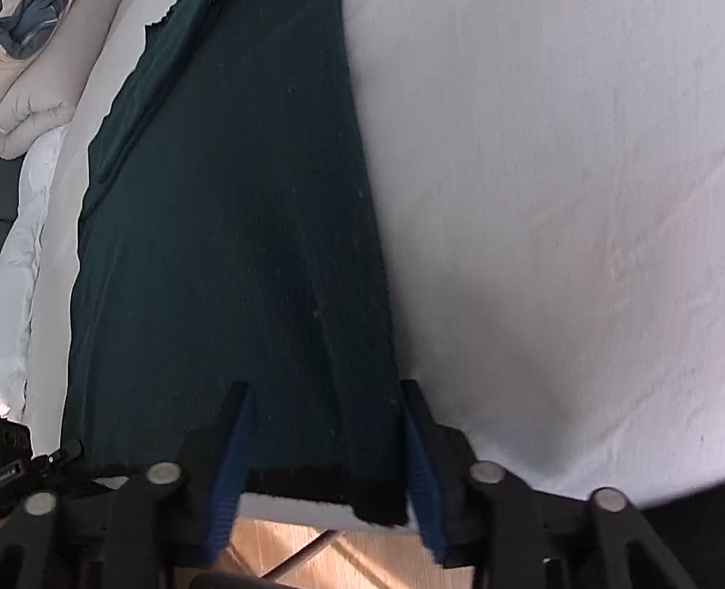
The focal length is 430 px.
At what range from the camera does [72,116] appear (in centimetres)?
106.5

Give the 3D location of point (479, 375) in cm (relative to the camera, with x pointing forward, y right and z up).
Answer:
(11.1, 3.1, -2.2)

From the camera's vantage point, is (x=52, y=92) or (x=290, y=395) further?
(x=52, y=92)

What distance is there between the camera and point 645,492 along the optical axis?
77mm

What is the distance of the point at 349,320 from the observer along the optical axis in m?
0.140

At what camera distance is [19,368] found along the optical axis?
846mm

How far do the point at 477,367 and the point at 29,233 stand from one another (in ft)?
4.457

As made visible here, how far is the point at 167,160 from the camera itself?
0.281 metres

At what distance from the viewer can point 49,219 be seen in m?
0.922

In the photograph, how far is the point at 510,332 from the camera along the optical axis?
10.6cm

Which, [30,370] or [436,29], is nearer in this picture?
[436,29]

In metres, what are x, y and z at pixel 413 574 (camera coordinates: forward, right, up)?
(0.663, 0.106, -0.509)

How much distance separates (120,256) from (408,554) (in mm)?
688

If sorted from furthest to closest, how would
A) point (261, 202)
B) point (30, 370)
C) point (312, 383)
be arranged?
1. point (30, 370)
2. point (261, 202)
3. point (312, 383)

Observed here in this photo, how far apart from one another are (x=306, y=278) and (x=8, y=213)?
172.0cm

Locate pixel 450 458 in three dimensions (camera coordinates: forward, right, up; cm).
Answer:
(8.7, 1.9, -3.5)

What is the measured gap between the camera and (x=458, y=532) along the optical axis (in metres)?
0.068

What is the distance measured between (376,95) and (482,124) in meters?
0.052

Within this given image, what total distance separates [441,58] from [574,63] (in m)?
0.049

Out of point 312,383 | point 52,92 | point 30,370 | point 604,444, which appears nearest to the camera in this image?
point 604,444

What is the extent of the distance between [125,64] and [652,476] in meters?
0.836

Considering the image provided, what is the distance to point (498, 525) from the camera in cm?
6.5
